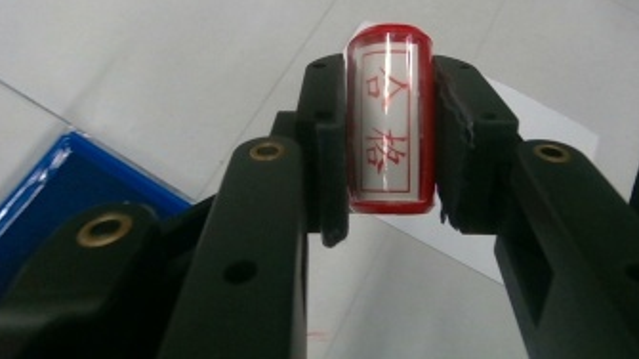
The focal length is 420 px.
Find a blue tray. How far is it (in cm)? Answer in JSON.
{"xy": [58, 195], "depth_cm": 19.0}
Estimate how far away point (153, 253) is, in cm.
6.2
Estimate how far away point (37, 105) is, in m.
0.218
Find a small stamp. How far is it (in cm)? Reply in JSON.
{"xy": [388, 125], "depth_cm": 10.1}
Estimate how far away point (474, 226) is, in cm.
9.1
